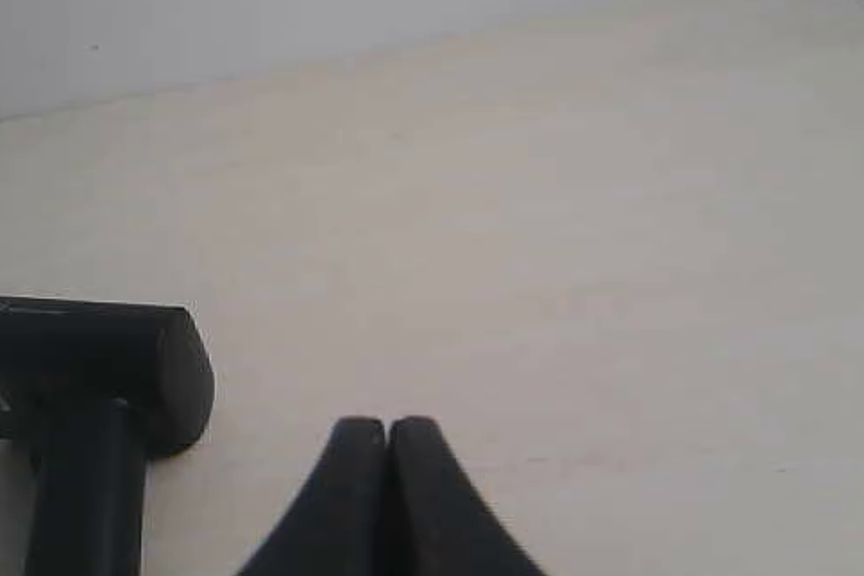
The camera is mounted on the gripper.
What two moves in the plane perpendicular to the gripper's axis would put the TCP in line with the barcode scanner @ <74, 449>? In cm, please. 11.2 to the left; 11.2 down
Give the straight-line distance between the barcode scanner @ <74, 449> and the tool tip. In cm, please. 23.7
